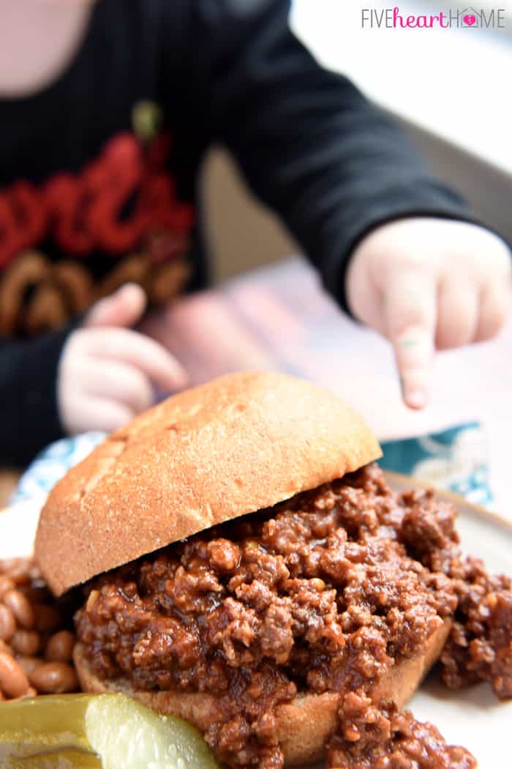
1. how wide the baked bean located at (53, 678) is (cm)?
about 0.9cm
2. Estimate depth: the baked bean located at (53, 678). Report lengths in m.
about 0.374m
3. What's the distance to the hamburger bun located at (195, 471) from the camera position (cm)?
about 35.7cm
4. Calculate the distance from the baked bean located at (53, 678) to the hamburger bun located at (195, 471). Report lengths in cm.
about 7.5cm
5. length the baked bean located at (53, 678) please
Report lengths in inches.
about 0.6in
